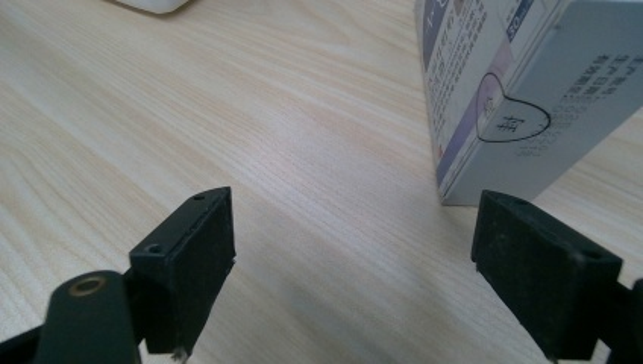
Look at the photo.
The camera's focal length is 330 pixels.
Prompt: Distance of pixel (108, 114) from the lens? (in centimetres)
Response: 16.5 cm

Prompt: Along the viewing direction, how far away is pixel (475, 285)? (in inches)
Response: 4.7 in

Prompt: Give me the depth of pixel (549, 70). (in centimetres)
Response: 7.4 cm

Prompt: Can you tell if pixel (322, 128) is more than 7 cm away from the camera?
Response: yes

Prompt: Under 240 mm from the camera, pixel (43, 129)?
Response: yes

